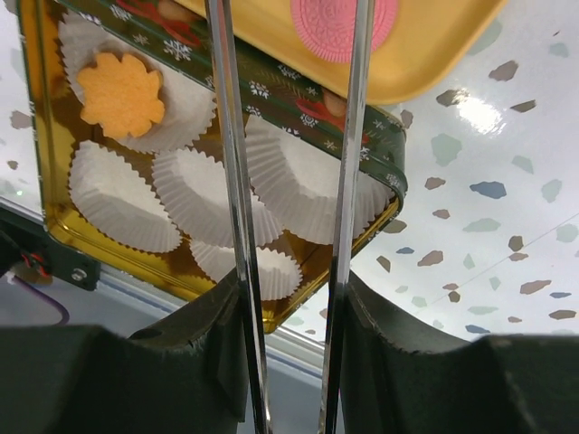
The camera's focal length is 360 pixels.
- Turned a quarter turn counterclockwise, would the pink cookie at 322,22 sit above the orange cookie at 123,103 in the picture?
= yes
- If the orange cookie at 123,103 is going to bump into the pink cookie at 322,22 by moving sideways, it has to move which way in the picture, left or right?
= right
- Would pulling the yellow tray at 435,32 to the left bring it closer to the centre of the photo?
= yes
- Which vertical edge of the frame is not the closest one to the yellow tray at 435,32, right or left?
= left
